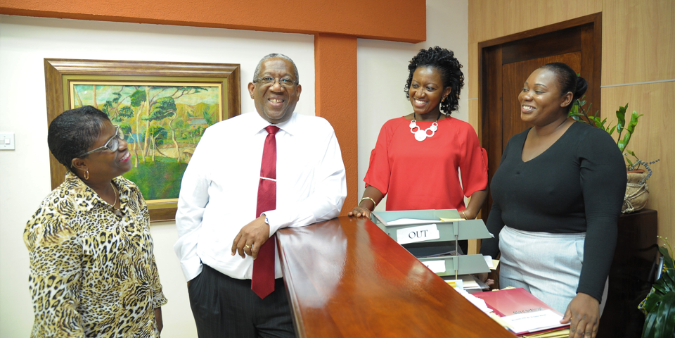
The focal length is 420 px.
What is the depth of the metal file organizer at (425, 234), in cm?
139.4
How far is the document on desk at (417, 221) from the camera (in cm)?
144.8
